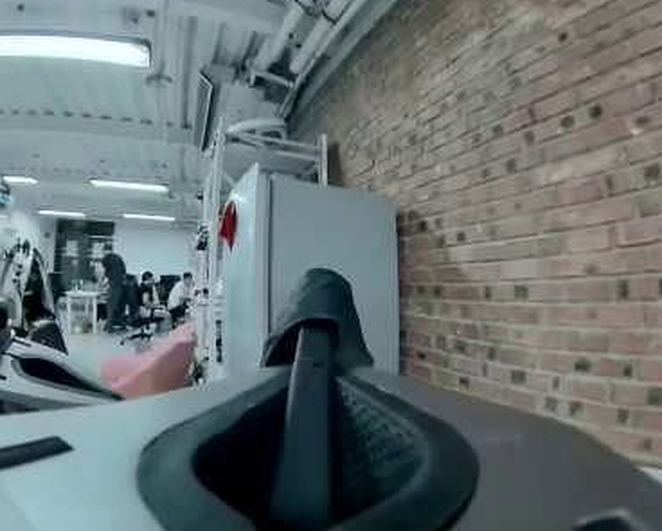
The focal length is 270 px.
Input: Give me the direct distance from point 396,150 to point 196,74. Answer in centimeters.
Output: Approx. 200.9 cm.
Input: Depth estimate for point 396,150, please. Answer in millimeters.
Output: Approx. 1084 mm.
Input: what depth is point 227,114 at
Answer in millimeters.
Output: Approx. 2022 mm.
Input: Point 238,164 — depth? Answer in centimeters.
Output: Approx. 146.4 cm.
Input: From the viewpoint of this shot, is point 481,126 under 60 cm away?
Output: No.
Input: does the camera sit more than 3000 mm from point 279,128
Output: No.
